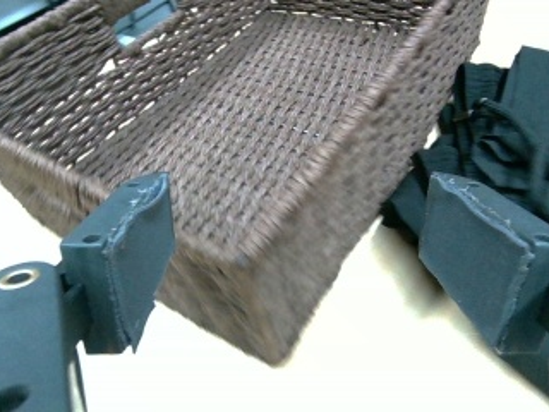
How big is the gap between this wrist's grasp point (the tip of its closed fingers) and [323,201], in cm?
6.6

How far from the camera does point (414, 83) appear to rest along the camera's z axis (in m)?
0.221

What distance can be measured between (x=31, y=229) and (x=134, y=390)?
17.2cm

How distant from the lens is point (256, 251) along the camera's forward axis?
0.143 m

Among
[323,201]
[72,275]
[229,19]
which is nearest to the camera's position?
[72,275]

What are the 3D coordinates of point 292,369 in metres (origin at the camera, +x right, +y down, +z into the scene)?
(0.010, 0.095, 0.216)

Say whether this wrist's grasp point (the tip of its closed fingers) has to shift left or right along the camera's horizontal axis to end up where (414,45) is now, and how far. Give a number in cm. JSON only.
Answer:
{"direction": "right", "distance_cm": 6.5}

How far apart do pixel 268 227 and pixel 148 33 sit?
0.954 feet

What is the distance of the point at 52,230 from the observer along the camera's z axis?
0.291 meters

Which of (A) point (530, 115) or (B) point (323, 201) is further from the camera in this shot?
(A) point (530, 115)

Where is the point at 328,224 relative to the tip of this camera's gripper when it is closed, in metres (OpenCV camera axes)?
(0.019, 0.007, 0.082)

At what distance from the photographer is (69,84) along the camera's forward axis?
0.307 meters

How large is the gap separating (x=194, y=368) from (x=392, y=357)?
0.116 m

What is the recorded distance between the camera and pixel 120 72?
0.341m

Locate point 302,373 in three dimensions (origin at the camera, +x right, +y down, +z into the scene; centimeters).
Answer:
(1.6, 9.6, 21.4)

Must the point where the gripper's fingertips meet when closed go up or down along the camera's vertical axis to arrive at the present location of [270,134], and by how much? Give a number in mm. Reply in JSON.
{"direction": "up", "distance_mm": 66}

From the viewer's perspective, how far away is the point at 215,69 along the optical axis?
0.419 metres

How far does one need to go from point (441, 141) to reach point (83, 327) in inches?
11.30

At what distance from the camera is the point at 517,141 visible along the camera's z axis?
0.246m

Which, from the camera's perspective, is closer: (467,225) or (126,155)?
(467,225)

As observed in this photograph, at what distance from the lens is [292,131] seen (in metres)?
0.337

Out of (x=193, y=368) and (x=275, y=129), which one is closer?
(x=193, y=368)

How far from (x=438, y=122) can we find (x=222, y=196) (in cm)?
19.1

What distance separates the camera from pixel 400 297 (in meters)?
0.235

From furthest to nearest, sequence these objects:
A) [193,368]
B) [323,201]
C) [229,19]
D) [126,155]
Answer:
[229,19], [126,155], [193,368], [323,201]

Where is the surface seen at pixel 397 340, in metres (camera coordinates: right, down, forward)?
(0.072, 0.080, 0.219)

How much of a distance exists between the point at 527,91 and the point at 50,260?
386mm
